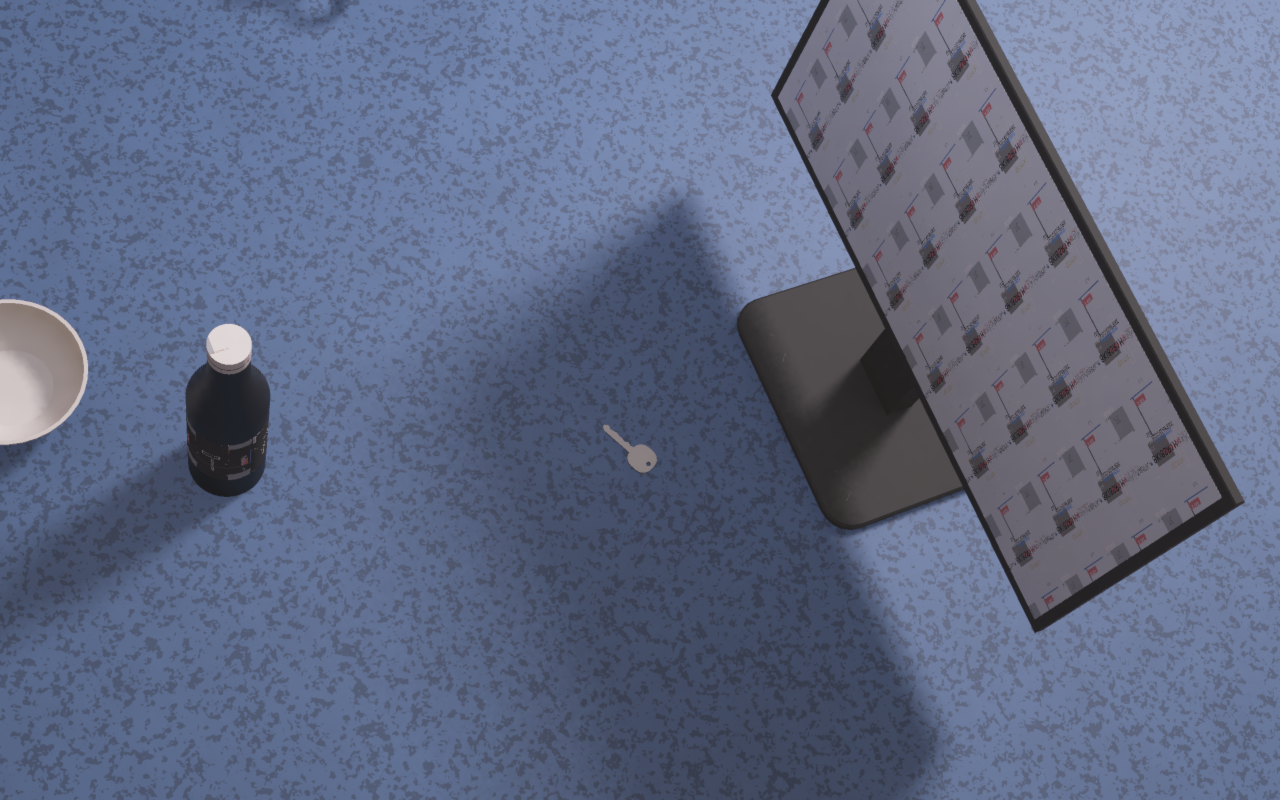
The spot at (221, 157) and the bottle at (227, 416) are 0.33 m apart.
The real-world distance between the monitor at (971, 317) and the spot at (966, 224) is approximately 0.08 m.
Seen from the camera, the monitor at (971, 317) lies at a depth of 1.38 m.
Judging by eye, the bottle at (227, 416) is 1.30 m from the camera.
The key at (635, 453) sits 1.52 m from the camera.
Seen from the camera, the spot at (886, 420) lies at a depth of 1.57 m.
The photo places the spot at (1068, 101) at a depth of 1.76 m.
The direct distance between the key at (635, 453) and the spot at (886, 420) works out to 0.22 m.
